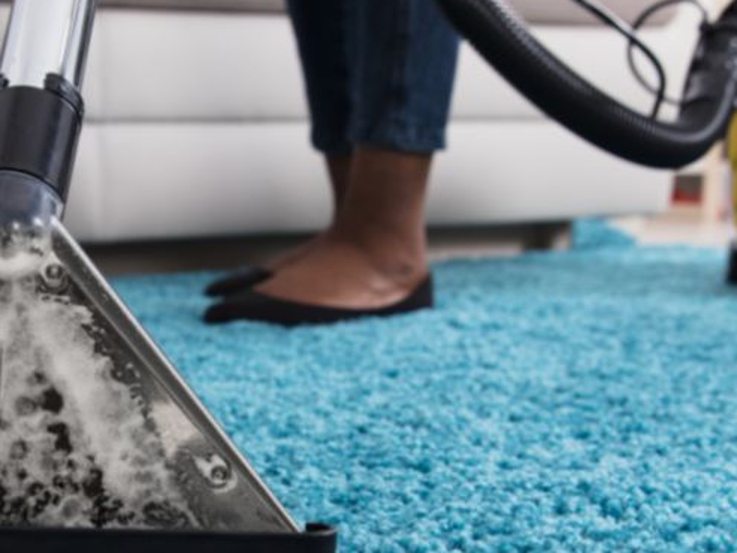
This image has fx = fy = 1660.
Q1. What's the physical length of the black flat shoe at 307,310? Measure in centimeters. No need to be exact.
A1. ~23 cm.

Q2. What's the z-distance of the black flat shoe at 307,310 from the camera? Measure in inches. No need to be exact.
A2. ~64 in.

